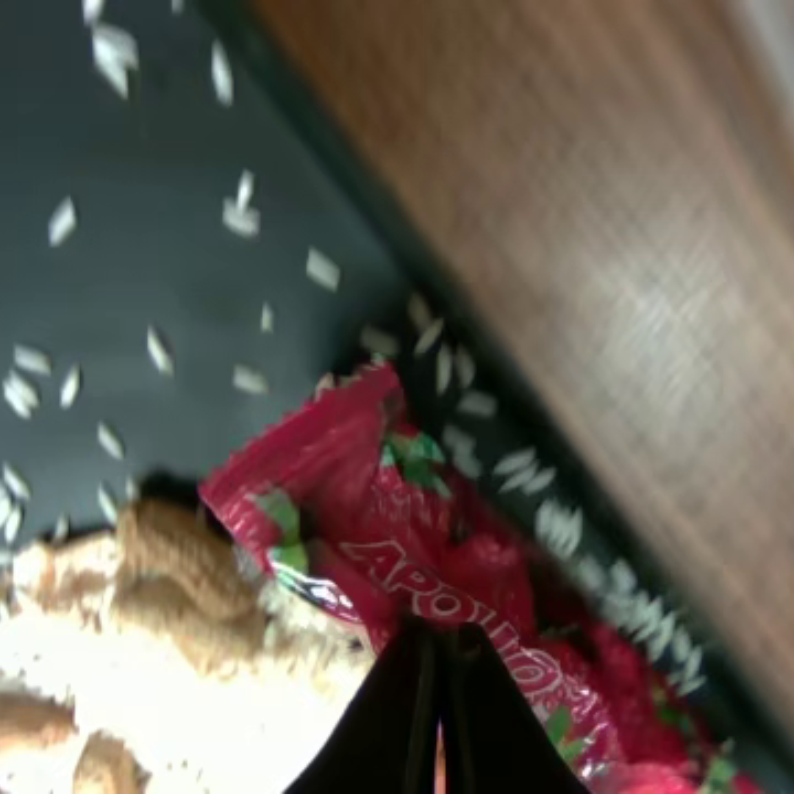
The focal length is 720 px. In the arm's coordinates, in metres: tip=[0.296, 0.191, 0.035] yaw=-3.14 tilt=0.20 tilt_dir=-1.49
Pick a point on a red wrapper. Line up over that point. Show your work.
Red wrapper: at (340, 499)
Where the gripper would land: (439, 584)
Gap right in the picture ≈ -0.015 m
Gap up in the picture ≈ 0.013 m
Picture right, in the arm's axes = (cos(yaw), sin(yaw)) = (cos(-3.14), sin(-3.14)) = (-1.000, -0.002)
Picture up, in the arm's axes = (-sin(yaw), cos(yaw)) = (0.002, -1.000)
Move = gap right · picture right + gap up · picture up = -0.015 · (-1.000, -0.002) + 0.013 · (0.002, -1.000) = (0.015, -0.013) m
Target = tip + move = (0.296, 0.191) + (0.015, -0.013) = (0.311, 0.178) m
Length of the move = √(0.015² + (-0.013)²) = 0.01985 m
Lined up before moving (within 0.02 m)? 0.01985 < 0.02, so yes
